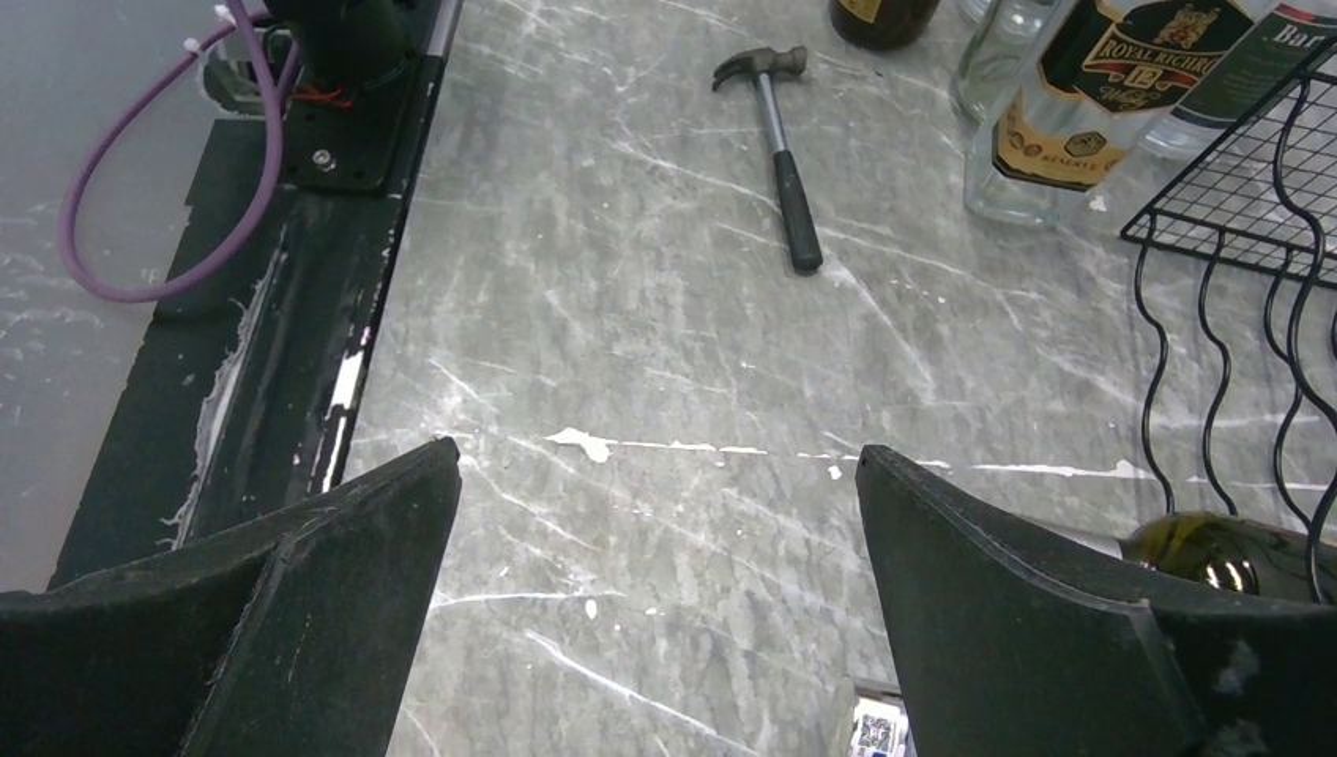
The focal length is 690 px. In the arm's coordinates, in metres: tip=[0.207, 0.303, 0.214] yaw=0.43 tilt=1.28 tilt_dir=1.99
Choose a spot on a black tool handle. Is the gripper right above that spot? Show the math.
Black tool handle: pixel (800, 232)
Spot straight below the gripper: (649, 579)
Error right in the picture: about 0.084 m
Error up in the picture: about 0.198 m
Picture right, in the arm's axes = (cos(yaw), sin(yaw)) = (cos(0.43), sin(0.43)) = (0.909, 0.417)
Picture up, in the arm's axes = (-sin(yaw), cos(yaw)) = (-0.417, 0.909)
Move = error right * picture right + error up * picture up = 0.084 * (0.909, 0.417) + 0.198 * (-0.417, 0.909) = (-0.006, 0.215) m
Goal = tip + move = (0.207, 0.303) + (-0.006, 0.215) = (0.201, 0.518) m
Length of the move = sqrt((-0.006)^2 + 0.215^2) = 0.215 m
Lined up (within 0.02 m)? 0.215 >= 0.02, so no
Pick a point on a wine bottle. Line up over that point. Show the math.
Wine bottle: pixel (1227, 552)
Spot straight below the gripper: (649, 579)
Error right in the picture: about 0.244 m
Error up in the picture: about 0.005 m
Picture right, in the arm's axes = (cos(yaw), sin(yaw)) = (cos(0.43), sin(0.43)) = (0.909, 0.417)
Picture up, in the arm's axes = (-sin(yaw), cos(yaw)) = (-0.417, 0.909)
Move = error right * picture right + error up * picture up = 0.244 * (0.909, 0.417) + 0.005 * (-0.417, 0.909) = (0.220, 0.106) m
Goal = tip + move = (0.207, 0.303) + (0.220, 0.106) = (0.427, 0.409) m
Length of the move = sqrt(0.220^2 + 0.106^2) = 0.244 m
Already lined up (within 0.02 m)? 0.244 >= 0.02, so no
